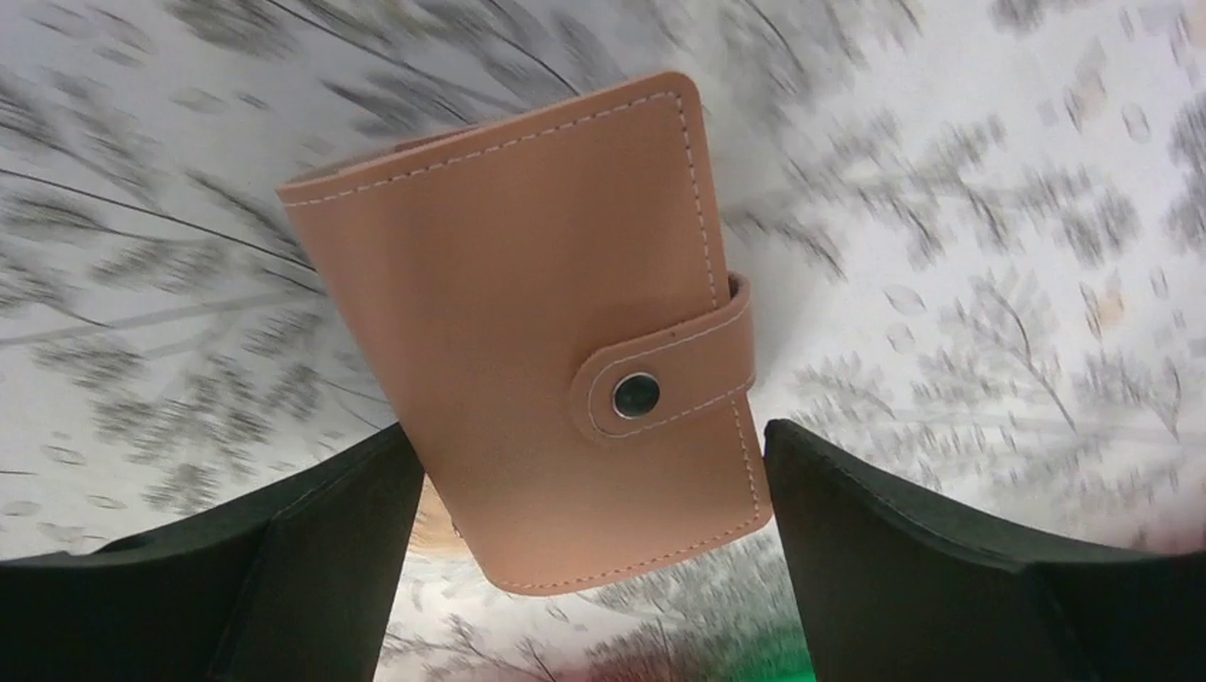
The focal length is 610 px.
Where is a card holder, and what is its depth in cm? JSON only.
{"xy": [512, 245], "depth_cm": 10.2}
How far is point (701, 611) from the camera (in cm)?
20.5
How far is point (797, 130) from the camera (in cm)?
12.8
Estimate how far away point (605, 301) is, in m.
0.11
